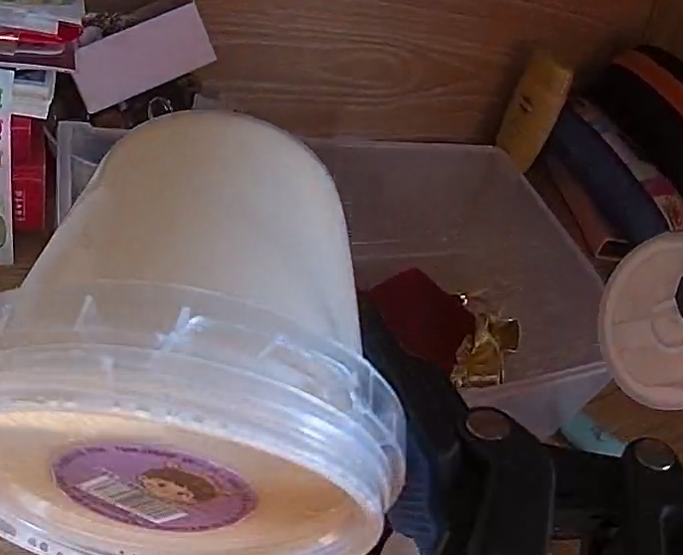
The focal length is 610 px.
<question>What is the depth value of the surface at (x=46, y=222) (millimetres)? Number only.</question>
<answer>283</answer>
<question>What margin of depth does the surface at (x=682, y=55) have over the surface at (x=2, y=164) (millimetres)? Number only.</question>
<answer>229</answer>
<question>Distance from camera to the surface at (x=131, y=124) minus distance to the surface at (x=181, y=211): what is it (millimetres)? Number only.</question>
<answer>208</answer>
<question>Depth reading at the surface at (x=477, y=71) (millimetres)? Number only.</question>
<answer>466</answer>
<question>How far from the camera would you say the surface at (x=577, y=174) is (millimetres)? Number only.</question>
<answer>463</answer>
